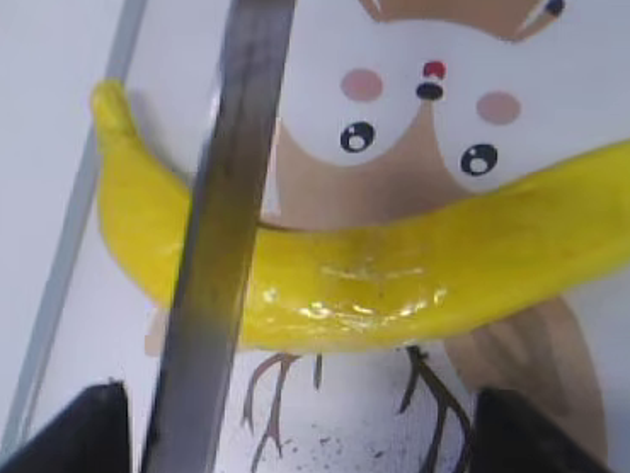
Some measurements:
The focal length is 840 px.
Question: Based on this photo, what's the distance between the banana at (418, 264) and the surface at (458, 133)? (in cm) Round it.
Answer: 7 centimeters

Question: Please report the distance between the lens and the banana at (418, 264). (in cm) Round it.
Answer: 24 centimeters

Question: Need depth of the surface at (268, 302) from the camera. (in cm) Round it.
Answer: 24 centimeters

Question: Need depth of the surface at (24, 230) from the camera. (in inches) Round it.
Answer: 12 inches

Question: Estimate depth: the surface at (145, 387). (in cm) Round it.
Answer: 29 centimeters

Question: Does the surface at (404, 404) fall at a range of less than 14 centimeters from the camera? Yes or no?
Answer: no

